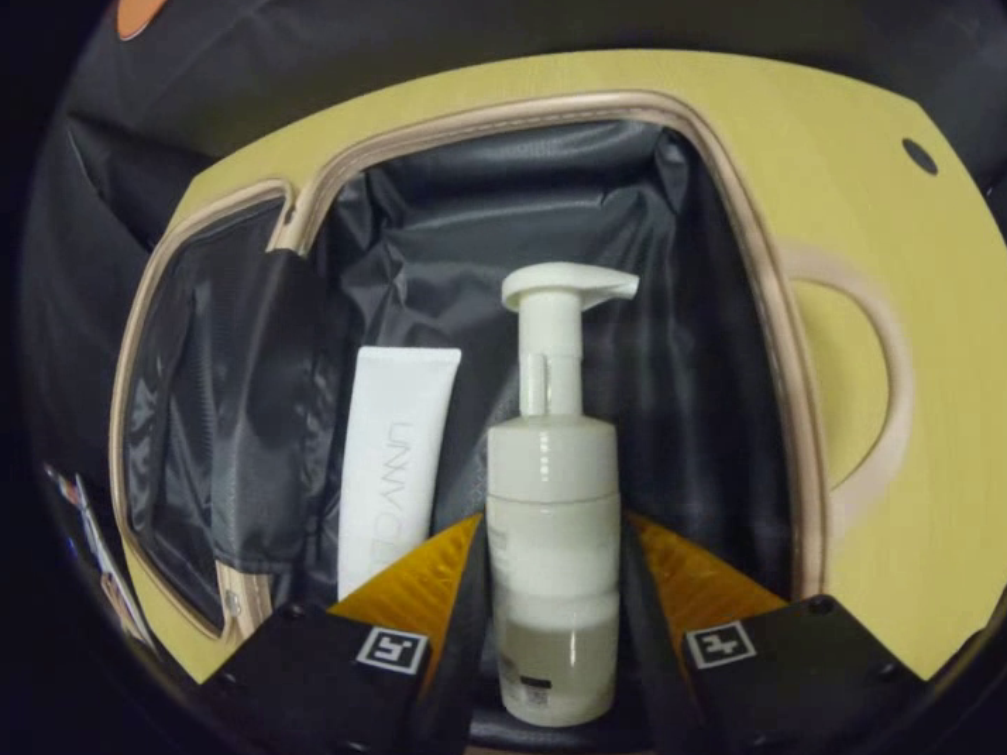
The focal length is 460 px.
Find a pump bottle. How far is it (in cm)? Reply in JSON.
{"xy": [553, 536], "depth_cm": 10.7}
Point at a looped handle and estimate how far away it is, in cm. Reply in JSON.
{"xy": [869, 397], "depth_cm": 24.2}
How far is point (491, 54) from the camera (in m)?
0.427
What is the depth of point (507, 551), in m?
0.110
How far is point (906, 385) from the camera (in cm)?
24.0
